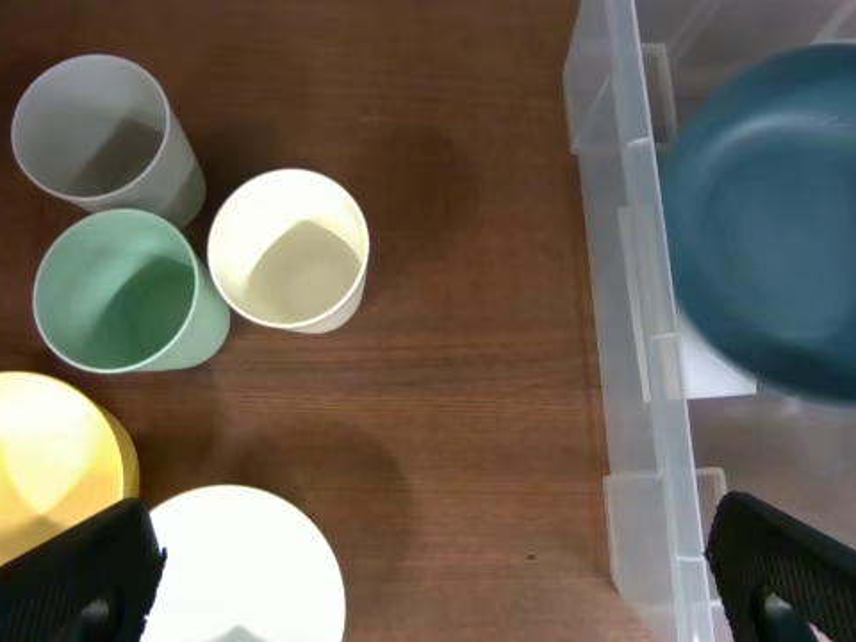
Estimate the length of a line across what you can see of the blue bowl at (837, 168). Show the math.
Actual size ≈ 20.5 cm
Edge pixels: (836, 45), (836, 400)
Apparent size = 400 - 45 = 355 px
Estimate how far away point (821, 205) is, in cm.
37.7
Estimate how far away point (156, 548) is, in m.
0.10
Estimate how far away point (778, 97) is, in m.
0.36
